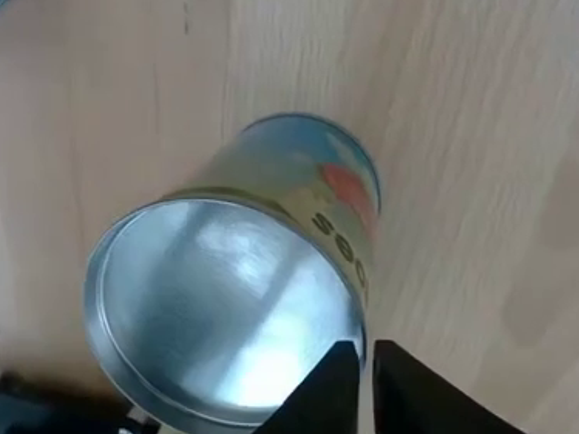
Ignoring sideways offset, the silvery-topped can near 226,284 is ahead of the fingertips along the gripper's axis by 1.9 cm.
The TCP must translate sideways to align with the silvery-topped can near 226,284, by 3.2 cm to the left.
On the wrist cam picture, the silvery-topped can near 226,284 is away from where the fingers aim, vertically, by 1.0 cm up.
